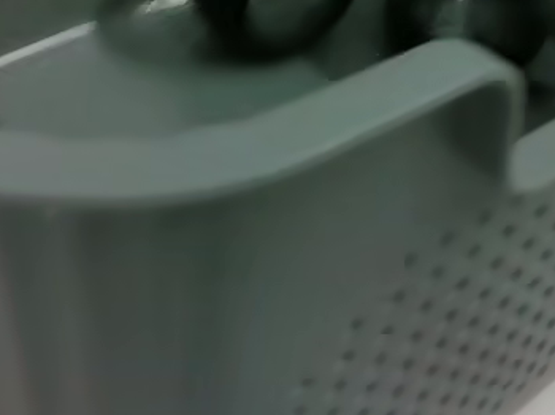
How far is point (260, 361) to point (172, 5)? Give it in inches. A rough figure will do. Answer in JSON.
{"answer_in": 12}

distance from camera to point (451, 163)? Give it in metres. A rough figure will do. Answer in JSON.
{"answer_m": 0.15}

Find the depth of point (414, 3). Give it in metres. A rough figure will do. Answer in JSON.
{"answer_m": 0.42}

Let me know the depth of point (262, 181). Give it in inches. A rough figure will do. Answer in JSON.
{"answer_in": 4}

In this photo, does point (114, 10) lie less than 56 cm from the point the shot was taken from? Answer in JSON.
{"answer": true}

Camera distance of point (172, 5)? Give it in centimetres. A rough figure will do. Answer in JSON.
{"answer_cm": 44}

